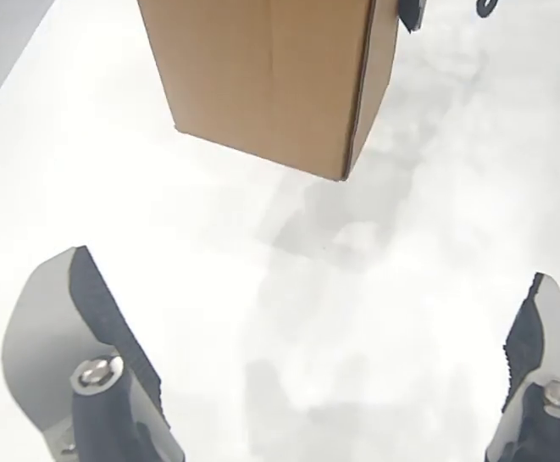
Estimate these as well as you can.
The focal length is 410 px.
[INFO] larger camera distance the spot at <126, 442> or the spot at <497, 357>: the spot at <497, 357>
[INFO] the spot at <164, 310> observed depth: 10.8 inches
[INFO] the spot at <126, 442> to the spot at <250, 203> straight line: 9.6 inches
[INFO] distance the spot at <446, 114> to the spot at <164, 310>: 10.6 inches
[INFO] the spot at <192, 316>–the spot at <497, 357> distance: 7.6 inches
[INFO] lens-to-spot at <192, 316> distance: 10.6 inches
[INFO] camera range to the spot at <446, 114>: 13.1 inches
